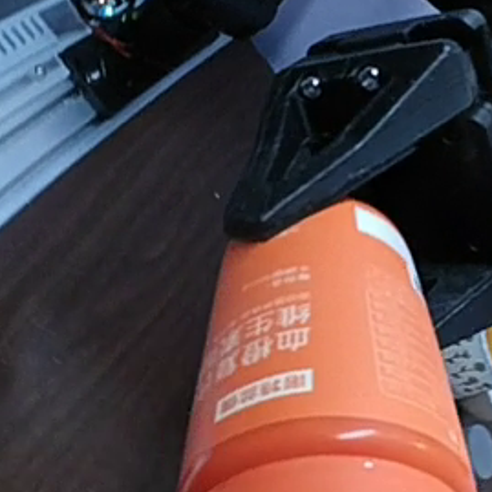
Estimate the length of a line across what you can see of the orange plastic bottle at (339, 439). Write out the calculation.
Actual size: about 4.4 cm
Endpoints: (189, 439), (461, 439)
Size in pixels = 461 - 189 = 272 px
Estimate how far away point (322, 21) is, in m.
0.70
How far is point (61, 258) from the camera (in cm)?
40.8
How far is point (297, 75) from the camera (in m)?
0.19
